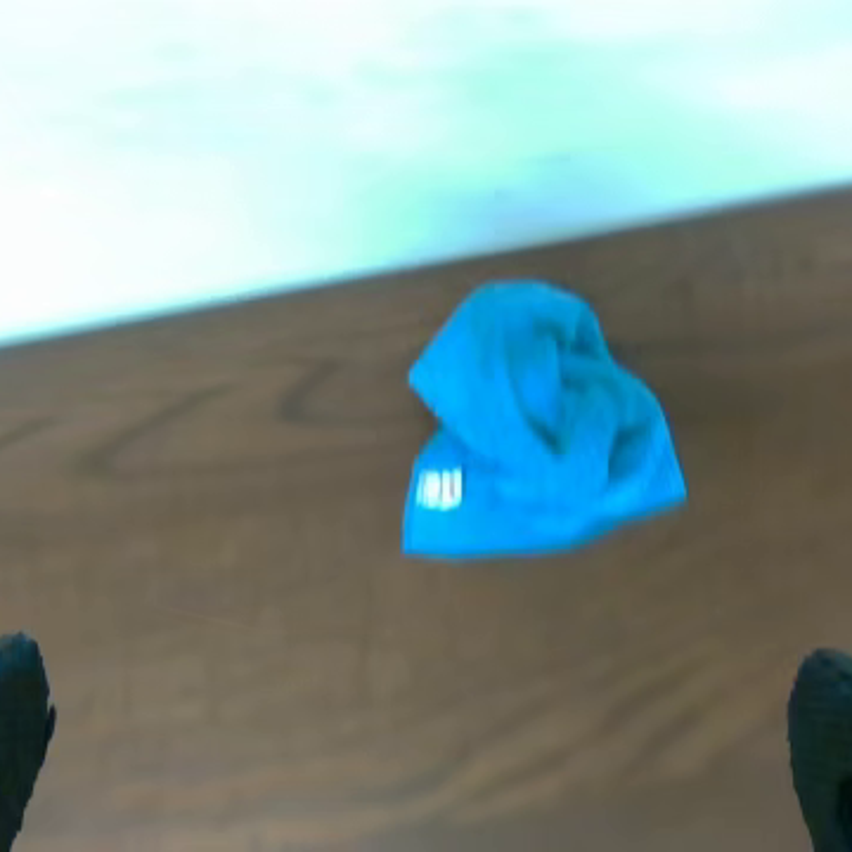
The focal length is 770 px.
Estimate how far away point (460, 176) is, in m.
0.512
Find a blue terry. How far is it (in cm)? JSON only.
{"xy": [547, 465], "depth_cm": 42.7}
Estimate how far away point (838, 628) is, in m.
0.431
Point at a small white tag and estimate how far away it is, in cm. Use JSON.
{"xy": [436, 481], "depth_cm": 47.0}
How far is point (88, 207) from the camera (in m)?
0.482
